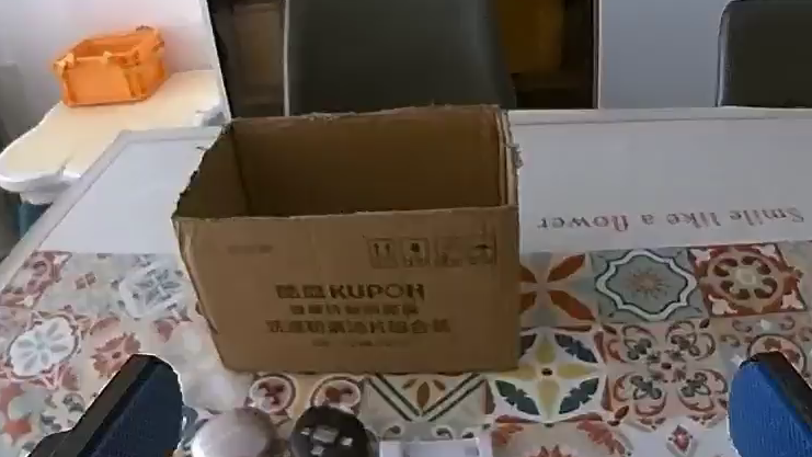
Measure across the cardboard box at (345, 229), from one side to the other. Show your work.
Actual size ≈ 20.0 cm
Edge pixels: (343, 115), (349, 372)
Size in pixels = √((349 − 343)² + (372 − 115)²) = 257 px
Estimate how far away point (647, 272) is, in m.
0.578
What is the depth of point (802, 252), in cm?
57.6
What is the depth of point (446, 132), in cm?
53.7
